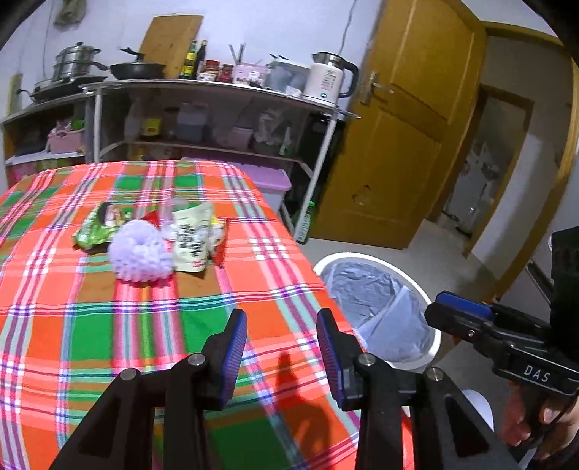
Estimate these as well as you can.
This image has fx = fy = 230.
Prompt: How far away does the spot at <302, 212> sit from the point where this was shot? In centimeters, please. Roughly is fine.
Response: around 113cm

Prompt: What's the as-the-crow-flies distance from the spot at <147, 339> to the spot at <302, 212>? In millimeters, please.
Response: around 1014mm

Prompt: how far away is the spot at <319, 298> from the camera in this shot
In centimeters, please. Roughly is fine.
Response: around 24cm

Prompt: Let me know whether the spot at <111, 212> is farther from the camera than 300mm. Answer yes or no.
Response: no

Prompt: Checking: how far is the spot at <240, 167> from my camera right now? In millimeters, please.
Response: around 1112mm

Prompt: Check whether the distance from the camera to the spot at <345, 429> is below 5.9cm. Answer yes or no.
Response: no

